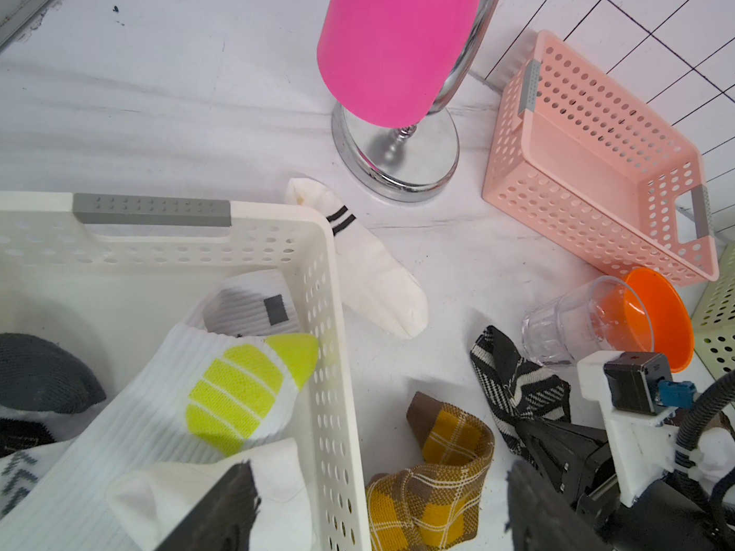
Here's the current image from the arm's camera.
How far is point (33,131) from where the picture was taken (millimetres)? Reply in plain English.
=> Roughly 261 mm from the viewpoint.
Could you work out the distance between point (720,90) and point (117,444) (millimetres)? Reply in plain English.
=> ~717 mm
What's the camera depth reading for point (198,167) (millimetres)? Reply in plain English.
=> Maybe 300 mm.
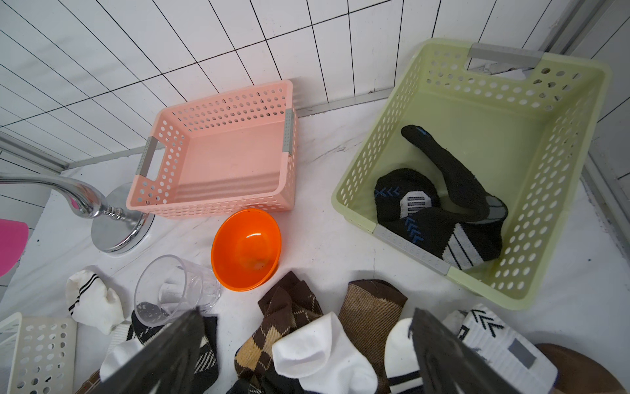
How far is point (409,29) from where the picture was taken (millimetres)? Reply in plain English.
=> Roughly 350 mm from the viewpoint.
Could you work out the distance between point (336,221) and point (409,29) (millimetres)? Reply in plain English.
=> ~309 mm
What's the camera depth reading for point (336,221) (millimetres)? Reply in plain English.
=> Maybe 357 mm.
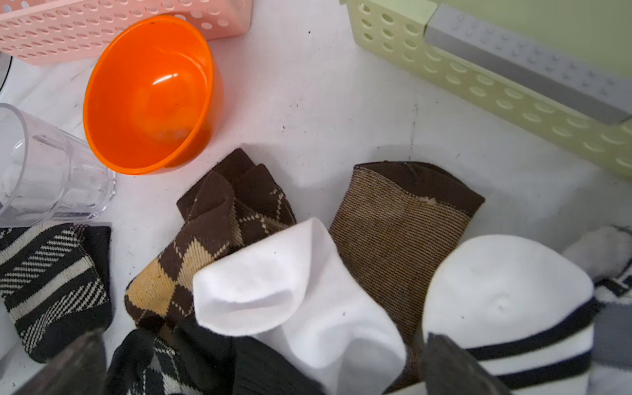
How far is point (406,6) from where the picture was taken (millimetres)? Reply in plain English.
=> Roughly 155 mm from the viewpoint.
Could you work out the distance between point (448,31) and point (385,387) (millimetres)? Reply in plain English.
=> ~162 mm
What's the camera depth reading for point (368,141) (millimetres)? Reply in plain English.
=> Maybe 235 mm.
